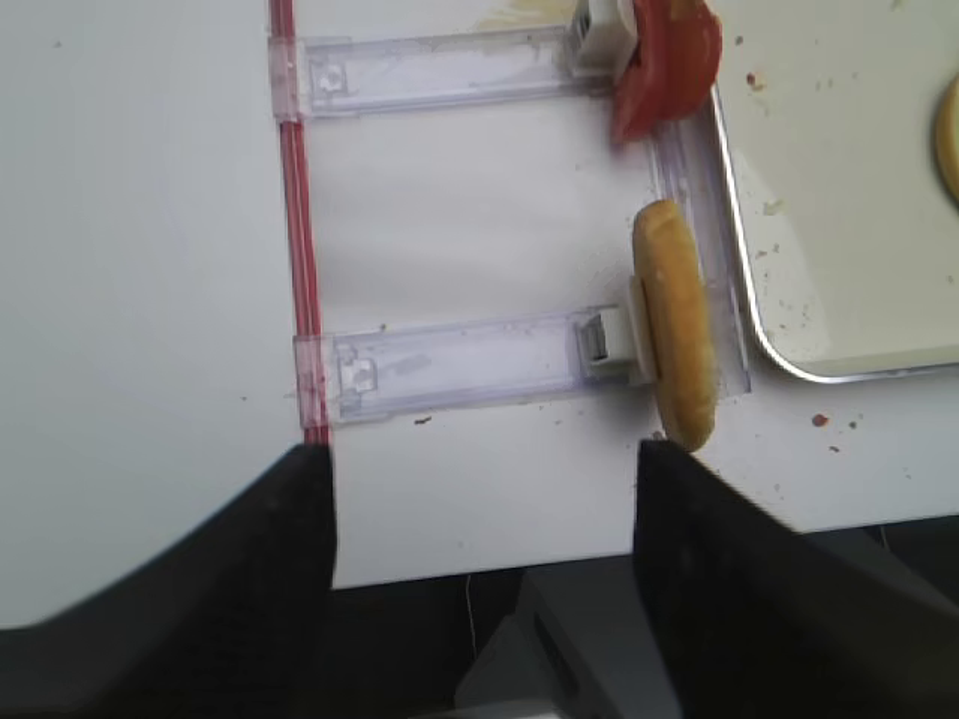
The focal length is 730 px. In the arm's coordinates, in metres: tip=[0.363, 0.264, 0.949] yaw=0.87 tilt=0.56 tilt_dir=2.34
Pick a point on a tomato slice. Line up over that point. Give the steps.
Tomato slice: pixel (640, 90)
Where the gripper would land: (452, 472)
Offset right in the picture ≈ 0.074 m
Offset up in the picture ≈ 0.148 m
Picture right, in the arm's axes = (cos(yaw), sin(yaw)) = (cos(0.87), sin(0.87)) = (0.645, 0.764)
Picture up, in the arm's axes = (-sin(yaw), cos(yaw)) = (-0.764, 0.645)
Move = offset right × picture right + offset up × picture up = 0.074 × (0.645, 0.764) + 0.148 × (-0.764, 0.645) = (-0.065, 0.152) m
Goal = tip + move = (0.363, 0.264) + (-0.065, 0.152) = (0.298, 0.416) m
Distance to move = √((-0.065)² + 0.152²) = 0.165 m
Lined up to begin with (within 0.02 m)? 0.165 ≥ 0.02, so no
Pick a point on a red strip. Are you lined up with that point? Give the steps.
Red strip: pixel (291, 131)
Where the gripper would land: (452, 472)
Offset right in the picture ≈ -0.071 m
Offset up in the picture ≈ 0.151 m
Picture right, in the arm's axes = (cos(yaw), sin(yaw)) = (cos(0.87), sin(0.87)) = (0.645, 0.764)
Picture up, in the arm's axes = (-sin(yaw), cos(yaw)) = (-0.764, 0.645)
Move = offset right × picture right + offset up × picture up = -0.071 × (0.645, 0.764) + 0.151 × (-0.764, 0.645) = (-0.161, 0.043) m
Goal = tip + move = (0.363, 0.264) + (-0.161, 0.043) = (0.202, 0.307) m
Distance to move = √((-0.161)² + 0.043²) = 0.167 m
Lined up (within 0.02 m)? 0.167 ≥ 0.02, so no
